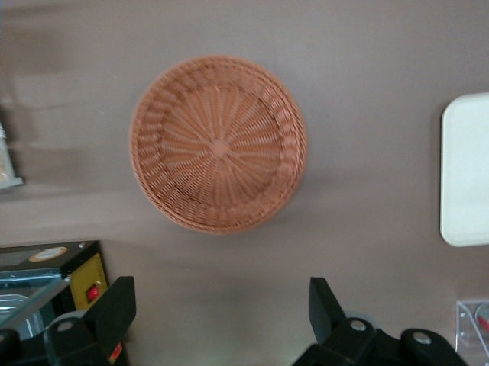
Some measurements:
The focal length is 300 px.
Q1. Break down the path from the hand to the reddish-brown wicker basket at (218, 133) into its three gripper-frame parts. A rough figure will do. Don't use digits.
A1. Left thirty-seven millimetres, up eighty-five millimetres, forward three hundred eighty-six millimetres

